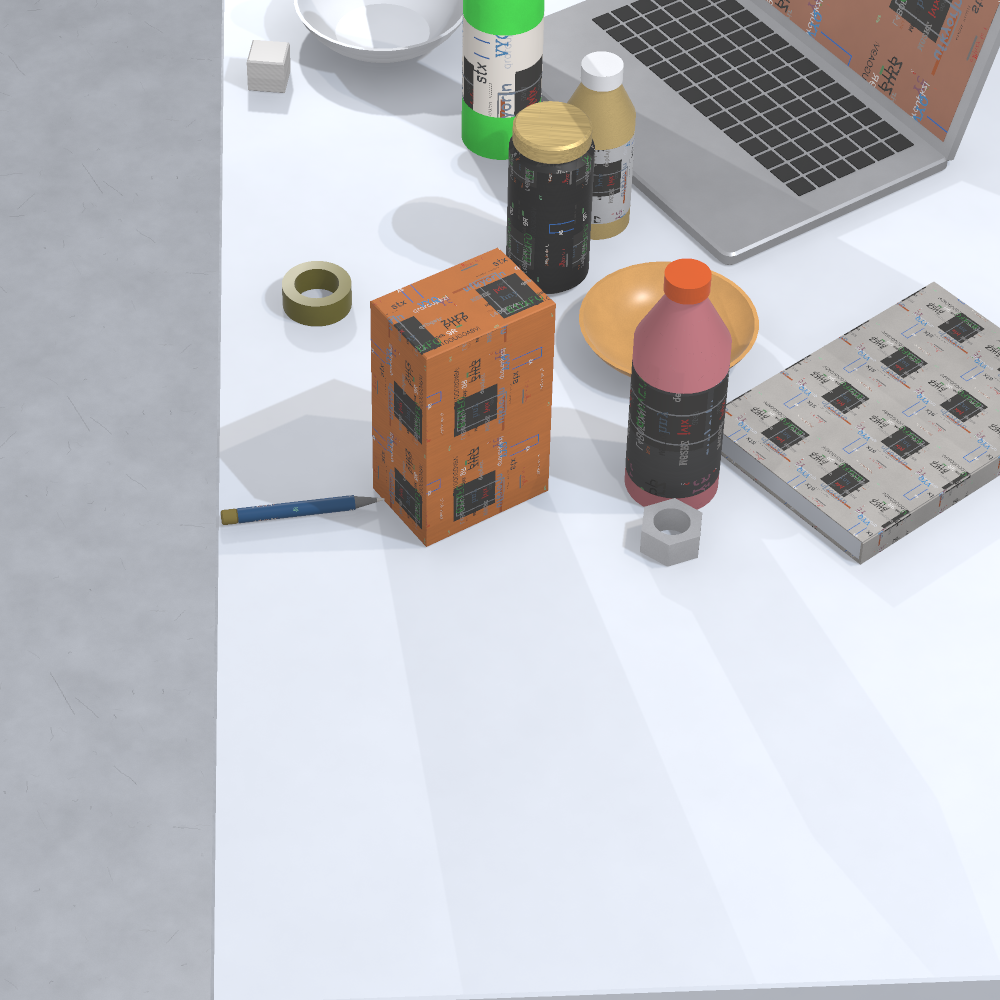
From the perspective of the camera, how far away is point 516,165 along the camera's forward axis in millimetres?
2127

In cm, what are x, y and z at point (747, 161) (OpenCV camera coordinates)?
(18.6, -25.4, 229.5)

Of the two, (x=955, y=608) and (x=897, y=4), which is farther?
(x=897, y=4)

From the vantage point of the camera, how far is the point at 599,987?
5.805ft

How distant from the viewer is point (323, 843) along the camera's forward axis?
1841mm

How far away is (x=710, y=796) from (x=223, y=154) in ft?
2.321

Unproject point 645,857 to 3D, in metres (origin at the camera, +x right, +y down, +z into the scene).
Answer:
(0.087, 0.215, 1.838)

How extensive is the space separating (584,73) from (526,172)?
0.306ft

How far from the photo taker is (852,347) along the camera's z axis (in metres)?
2.136

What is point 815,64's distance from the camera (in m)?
2.382

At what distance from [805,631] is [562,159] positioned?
0.382 metres

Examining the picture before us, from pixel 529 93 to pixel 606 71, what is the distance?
0.421 feet

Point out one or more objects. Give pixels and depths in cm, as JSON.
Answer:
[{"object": "book", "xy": [878, 423], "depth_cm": 208.1}, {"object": "laptop", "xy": [781, 102], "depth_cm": 234.6}]

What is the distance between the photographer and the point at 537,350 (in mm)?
1959

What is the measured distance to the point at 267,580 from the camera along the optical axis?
1.995 m

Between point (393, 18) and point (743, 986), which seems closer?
point (743, 986)

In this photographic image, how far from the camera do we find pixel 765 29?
241.2cm

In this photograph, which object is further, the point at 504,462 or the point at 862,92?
the point at 862,92
